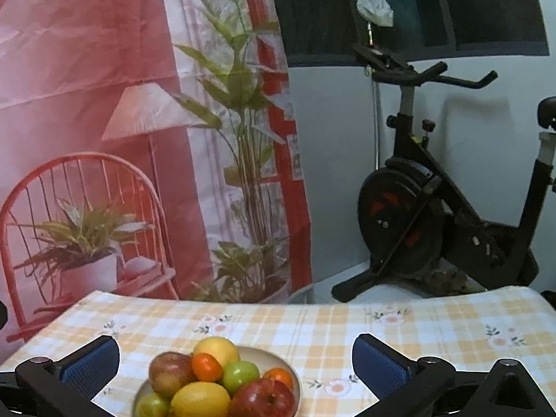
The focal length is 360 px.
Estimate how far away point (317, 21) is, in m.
1.513
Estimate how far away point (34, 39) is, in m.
0.592
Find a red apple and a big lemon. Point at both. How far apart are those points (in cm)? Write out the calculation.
Red apple: at (264, 404), depth ≈ 32.3 cm
Big lemon: at (218, 347), depth ≈ 42.6 cm
Difference in the image plane ≈ 5.7 cm
Depth difference = 42.6 - 32.3 = 10.3 cm
Total distance = √(difference in the image plane² + depth difference²) = √(5.7² + 10.3²) = 11.8 cm
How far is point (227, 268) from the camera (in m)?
1.039
